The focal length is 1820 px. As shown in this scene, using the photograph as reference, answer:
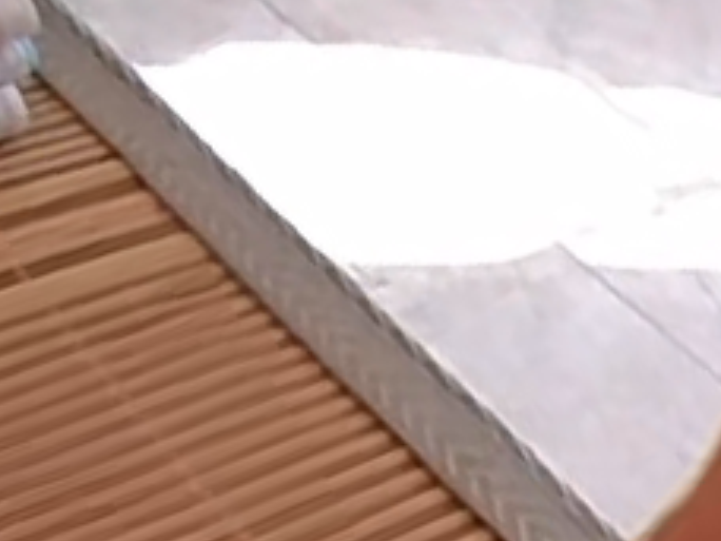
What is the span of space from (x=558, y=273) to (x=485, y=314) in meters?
0.080

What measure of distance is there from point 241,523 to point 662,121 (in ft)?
4.282

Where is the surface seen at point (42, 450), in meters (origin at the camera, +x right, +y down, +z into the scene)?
(-0.091, 0.051, 0.512)

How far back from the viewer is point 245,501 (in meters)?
0.500

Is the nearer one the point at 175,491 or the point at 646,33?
the point at 175,491

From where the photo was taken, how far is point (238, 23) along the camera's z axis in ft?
5.966

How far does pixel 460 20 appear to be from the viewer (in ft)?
6.124

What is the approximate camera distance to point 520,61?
1.833 meters

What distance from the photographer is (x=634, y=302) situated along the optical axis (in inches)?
57.79

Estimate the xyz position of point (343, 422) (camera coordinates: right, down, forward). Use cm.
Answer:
(-0.5, 4.4, 52.7)

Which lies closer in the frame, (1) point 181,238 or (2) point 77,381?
(2) point 77,381

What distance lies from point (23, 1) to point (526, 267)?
2.888 feet

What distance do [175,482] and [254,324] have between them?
73mm

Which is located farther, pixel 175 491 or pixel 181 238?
pixel 181 238

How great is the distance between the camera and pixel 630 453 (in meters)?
1.341

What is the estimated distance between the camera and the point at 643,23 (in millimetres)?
1902

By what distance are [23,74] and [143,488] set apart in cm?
19.2

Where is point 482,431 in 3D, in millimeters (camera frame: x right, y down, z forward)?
(35, 47, 529)

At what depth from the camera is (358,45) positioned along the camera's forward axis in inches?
70.90

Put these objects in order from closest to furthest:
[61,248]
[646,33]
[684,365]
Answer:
[61,248], [684,365], [646,33]

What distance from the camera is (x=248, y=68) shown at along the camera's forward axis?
5.758 feet

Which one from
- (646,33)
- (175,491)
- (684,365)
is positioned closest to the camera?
(175,491)

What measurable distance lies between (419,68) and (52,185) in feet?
3.939
